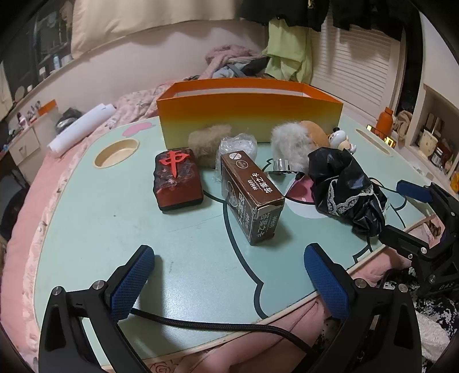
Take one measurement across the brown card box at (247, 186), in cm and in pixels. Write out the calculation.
Actual size: about 7.0 cm
Edges: (229, 153), (274, 233)
Size in pixels = sqrt((274 - 229)^2 + (233 - 153)^2) = 92 px
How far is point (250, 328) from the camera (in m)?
0.083
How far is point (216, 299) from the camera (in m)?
0.100
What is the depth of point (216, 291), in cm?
10.4
